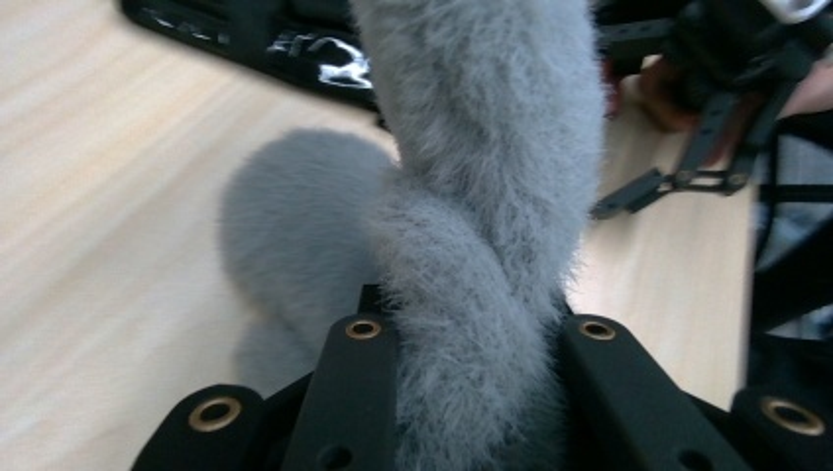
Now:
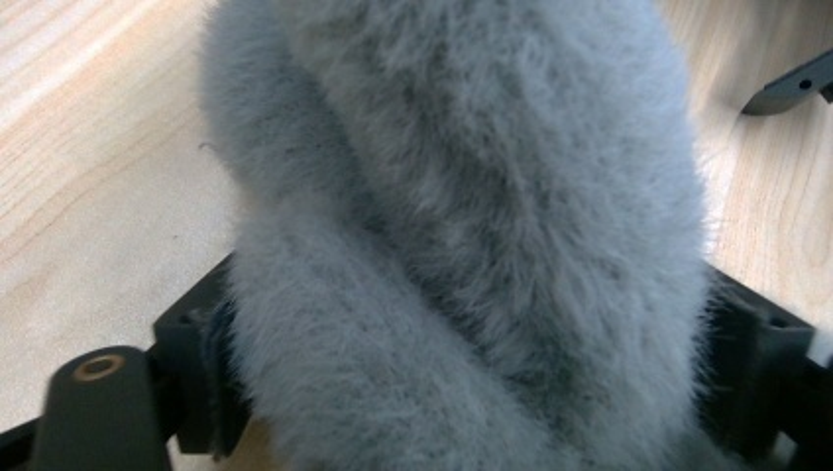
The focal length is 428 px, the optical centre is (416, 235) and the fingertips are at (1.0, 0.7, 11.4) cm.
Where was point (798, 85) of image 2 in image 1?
[608, 205]
